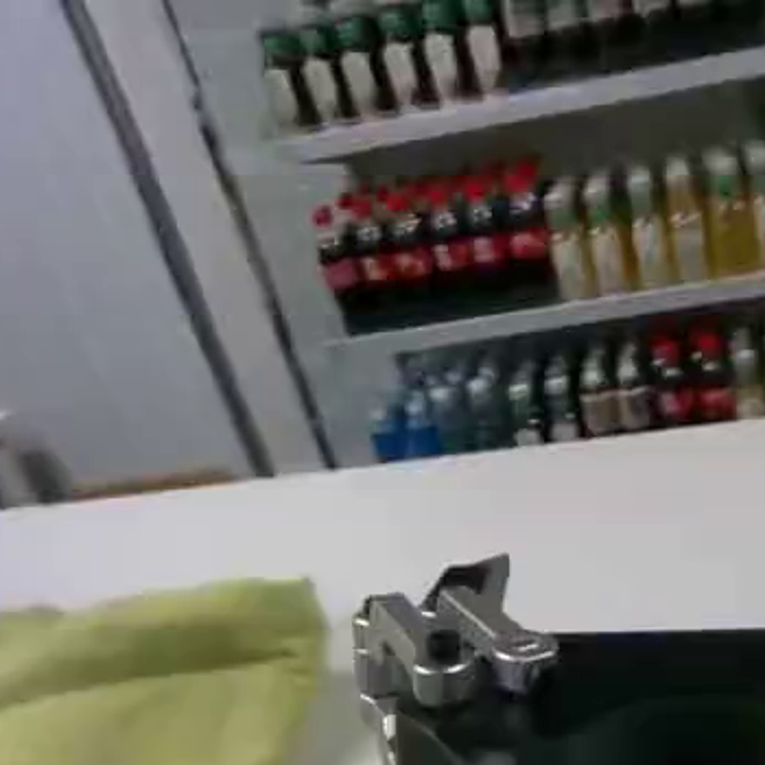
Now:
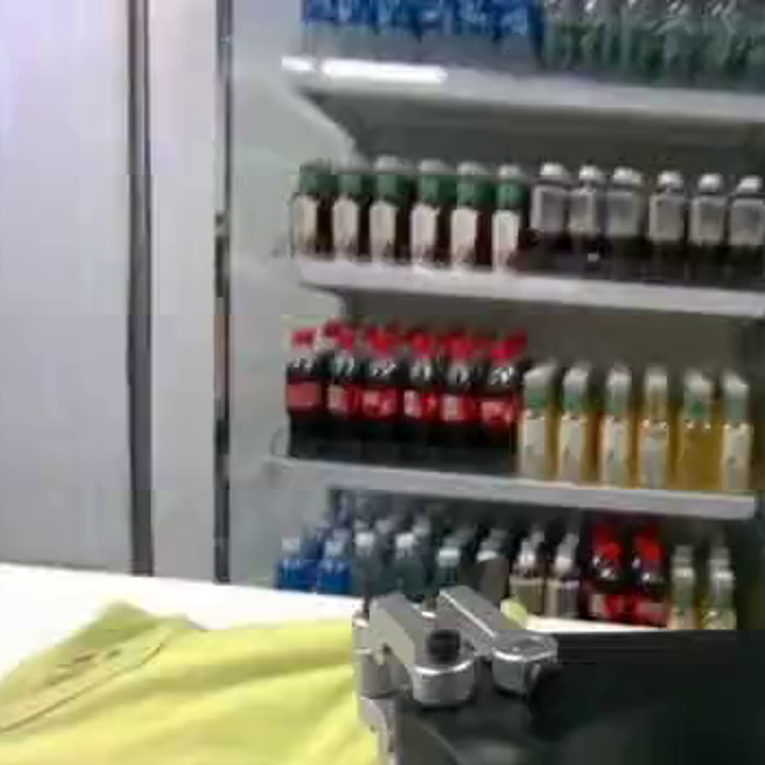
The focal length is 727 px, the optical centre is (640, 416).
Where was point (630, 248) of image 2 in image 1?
[617, 32]
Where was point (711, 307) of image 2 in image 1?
[716, 76]
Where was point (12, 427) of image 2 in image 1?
[101, 365]
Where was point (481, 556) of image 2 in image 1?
[549, 383]
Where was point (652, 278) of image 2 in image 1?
[649, 59]
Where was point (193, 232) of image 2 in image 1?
[178, 131]
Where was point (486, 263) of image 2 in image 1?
[475, 90]
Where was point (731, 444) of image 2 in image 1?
out of view
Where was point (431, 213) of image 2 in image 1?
[403, 49]
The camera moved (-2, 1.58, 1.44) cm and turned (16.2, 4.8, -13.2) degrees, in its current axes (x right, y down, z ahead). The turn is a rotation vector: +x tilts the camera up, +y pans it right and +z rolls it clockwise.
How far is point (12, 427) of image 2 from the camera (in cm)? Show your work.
In image 1: (101, 365)
Lens distortion: too large to triangulate
Depth ≈ 193.4 cm
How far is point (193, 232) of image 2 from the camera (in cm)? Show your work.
In image 1: (178, 131)
Lens distortion: small
Without the rotation = (178, 131) rotated by (-16.2, -4.8, 13.2) degrees = (187, 241)
Parallax in y = 241 - 232 = 9 px, too small to triangulate
Depth ≈ 184.2 cm
